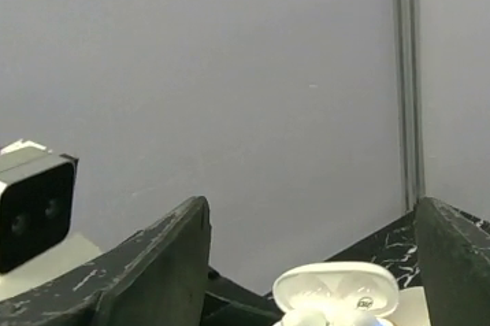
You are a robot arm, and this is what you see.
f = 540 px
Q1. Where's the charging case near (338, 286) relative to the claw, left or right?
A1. right

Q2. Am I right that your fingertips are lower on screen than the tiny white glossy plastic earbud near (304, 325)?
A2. no

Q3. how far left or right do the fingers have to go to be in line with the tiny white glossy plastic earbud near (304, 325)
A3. left by 2 millimetres

